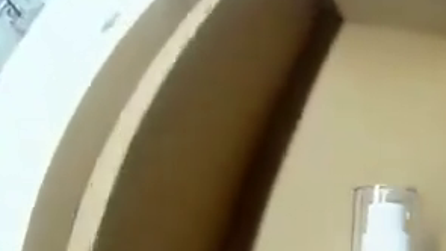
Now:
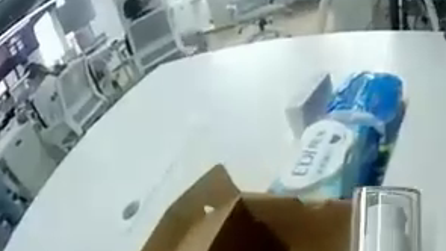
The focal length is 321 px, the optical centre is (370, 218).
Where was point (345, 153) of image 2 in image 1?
out of view
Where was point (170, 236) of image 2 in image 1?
[163, 22]
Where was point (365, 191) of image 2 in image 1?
moved
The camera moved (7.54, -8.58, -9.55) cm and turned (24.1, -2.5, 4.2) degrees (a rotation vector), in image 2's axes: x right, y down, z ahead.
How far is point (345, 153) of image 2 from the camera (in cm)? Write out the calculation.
In image 1: out of view, so can't triangulate
Depth ≈ 34.4 cm
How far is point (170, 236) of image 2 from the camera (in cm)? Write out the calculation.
In image 1: (163, 22)
Lens distortion: too large to triangulate
Depth ≈ 35.6 cm
